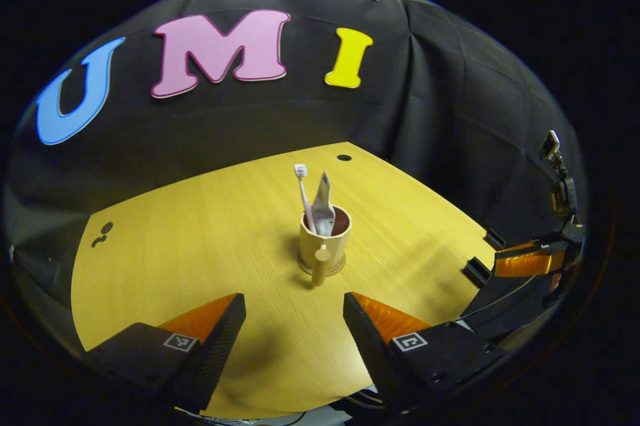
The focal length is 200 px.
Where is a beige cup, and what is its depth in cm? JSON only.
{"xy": [323, 262], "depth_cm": 23.2}
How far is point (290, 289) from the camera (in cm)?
29.8
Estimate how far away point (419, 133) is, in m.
0.70
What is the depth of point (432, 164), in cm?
75.5
